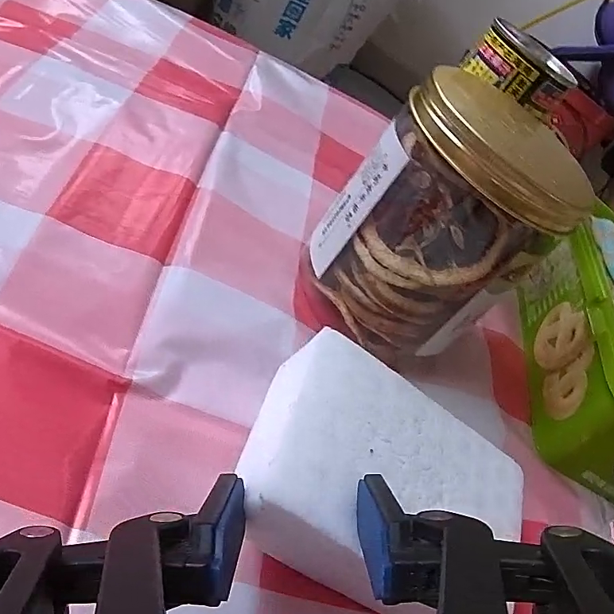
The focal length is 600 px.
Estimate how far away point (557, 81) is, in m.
0.25
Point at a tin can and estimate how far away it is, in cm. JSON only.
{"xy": [507, 56], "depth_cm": 24.4}
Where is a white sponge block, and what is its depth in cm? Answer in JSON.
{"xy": [339, 419], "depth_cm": 16.0}
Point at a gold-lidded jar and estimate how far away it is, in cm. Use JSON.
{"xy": [467, 189], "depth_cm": 19.2}
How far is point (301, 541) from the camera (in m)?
0.14
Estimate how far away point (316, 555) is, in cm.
14.8
